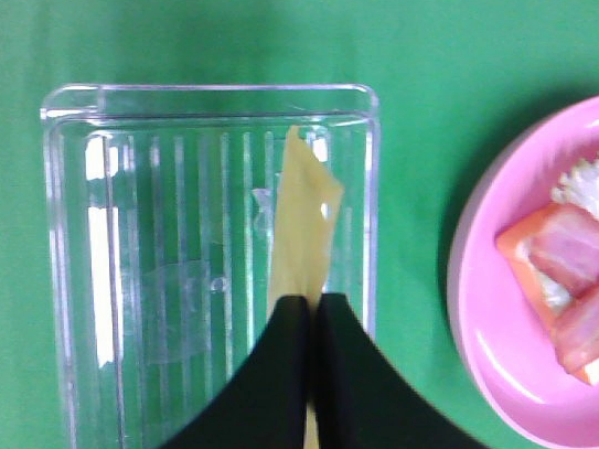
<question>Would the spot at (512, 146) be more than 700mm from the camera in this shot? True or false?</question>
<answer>false</answer>
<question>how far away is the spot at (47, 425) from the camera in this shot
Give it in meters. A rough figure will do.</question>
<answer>0.27m, roughly.</answer>
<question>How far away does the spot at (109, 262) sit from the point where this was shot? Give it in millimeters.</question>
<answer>Maybe 263mm.</answer>
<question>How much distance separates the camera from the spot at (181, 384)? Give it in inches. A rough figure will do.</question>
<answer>11in, roughly.</answer>
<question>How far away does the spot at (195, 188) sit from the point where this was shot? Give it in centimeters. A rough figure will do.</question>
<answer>I'd estimate 27cm.</answer>
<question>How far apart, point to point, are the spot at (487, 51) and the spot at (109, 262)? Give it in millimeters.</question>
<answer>The distance is about 225mm.</answer>
